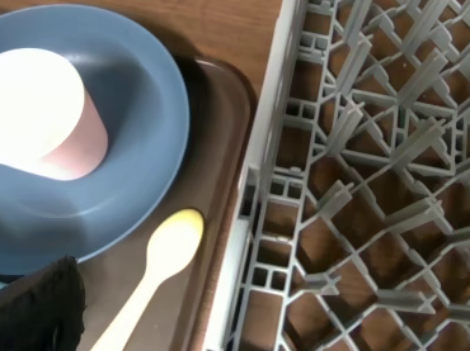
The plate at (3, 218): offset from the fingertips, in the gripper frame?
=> 20.4cm to the left, 10.8cm down and 17.8cm forward
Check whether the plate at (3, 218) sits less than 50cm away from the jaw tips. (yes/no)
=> Yes
